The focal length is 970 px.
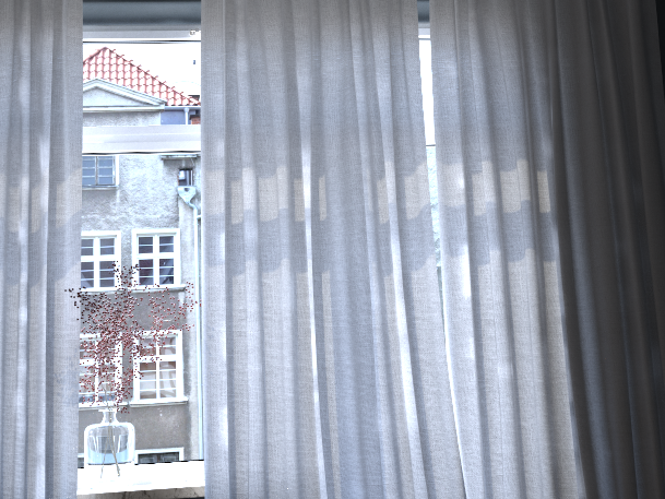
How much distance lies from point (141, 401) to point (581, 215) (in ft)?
6.12

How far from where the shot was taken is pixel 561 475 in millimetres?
3499

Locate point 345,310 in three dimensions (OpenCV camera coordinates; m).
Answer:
(0.05, 0.22, 3.59)

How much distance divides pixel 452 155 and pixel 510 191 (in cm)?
26

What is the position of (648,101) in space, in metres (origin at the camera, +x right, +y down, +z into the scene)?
(1.25, -0.59, 3.72)

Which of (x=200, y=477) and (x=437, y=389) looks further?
(x=200, y=477)

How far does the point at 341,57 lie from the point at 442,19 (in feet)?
1.44

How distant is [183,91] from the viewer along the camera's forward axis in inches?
161

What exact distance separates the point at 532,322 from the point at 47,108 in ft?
6.50

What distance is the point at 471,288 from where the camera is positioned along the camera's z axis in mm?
3589

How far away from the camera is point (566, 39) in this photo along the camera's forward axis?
149 inches

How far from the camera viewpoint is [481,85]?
3.75 m

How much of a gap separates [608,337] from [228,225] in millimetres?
1473

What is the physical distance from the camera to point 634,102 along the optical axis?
375 cm

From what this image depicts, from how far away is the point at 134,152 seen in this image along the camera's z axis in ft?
13.3

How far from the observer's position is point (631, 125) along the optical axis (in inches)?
148

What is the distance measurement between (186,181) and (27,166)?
656mm

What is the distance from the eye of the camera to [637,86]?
372 cm

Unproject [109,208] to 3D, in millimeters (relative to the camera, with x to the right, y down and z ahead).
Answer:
(-898, -171, 4006)

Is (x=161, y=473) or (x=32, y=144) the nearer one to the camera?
(x=32, y=144)
